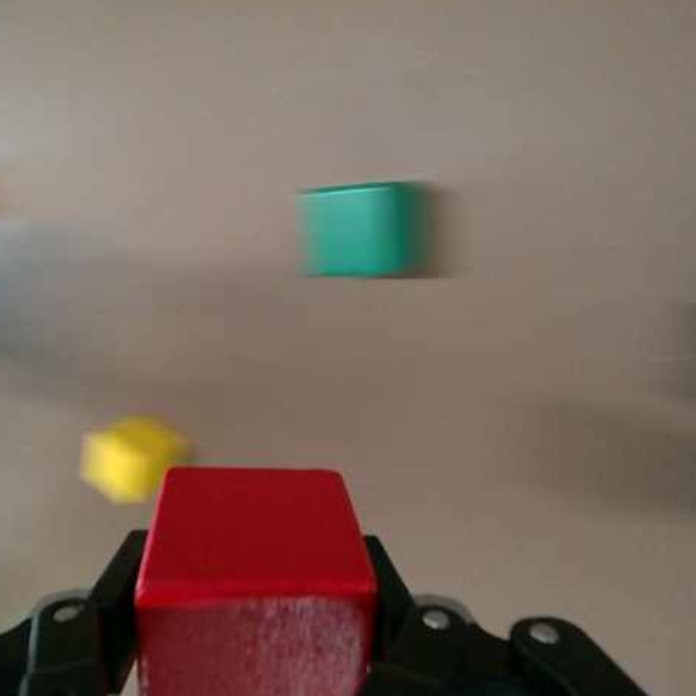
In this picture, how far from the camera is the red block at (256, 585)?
roughly 5 in

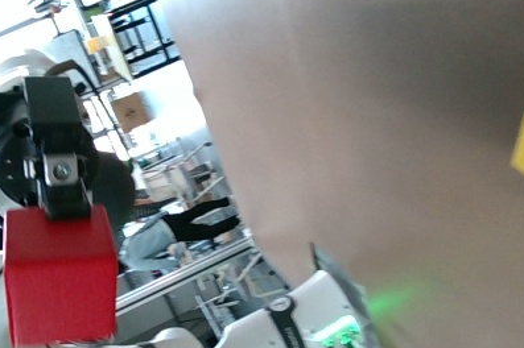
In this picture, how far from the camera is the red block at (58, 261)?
roughly 12 in

